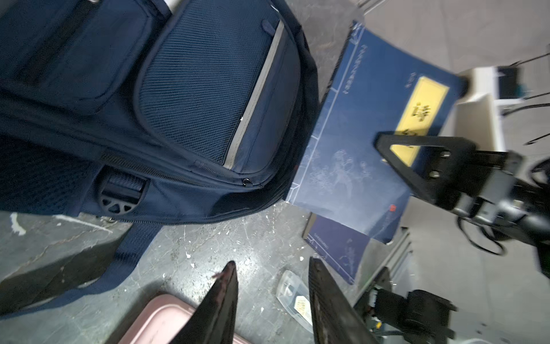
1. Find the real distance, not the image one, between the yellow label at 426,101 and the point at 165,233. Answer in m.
0.310 metres.
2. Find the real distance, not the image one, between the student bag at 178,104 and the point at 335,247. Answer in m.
0.366 metres.
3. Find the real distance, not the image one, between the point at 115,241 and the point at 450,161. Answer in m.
0.331 metres.
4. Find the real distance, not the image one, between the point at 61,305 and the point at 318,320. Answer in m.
0.213 metres.
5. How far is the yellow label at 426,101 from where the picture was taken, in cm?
19.9 centimetres.
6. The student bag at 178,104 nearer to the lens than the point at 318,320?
No.
